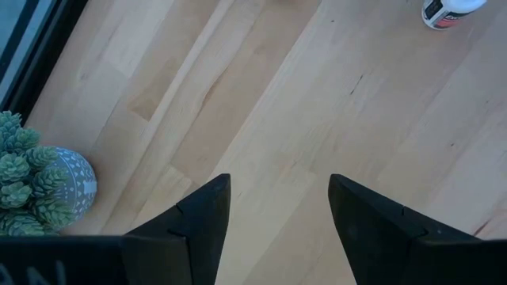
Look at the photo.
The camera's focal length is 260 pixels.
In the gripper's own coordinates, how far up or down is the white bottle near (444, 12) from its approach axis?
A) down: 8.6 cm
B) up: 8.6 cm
B
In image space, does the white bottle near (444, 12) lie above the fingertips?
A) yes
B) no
A
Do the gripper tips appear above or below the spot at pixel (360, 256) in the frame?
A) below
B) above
B
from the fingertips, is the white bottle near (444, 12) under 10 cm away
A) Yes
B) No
B
